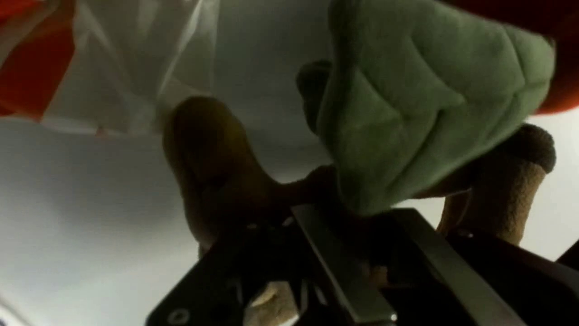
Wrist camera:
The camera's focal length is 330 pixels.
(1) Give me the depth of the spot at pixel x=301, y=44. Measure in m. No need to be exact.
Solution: 0.19 m.
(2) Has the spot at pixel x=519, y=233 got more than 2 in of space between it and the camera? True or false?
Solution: True.
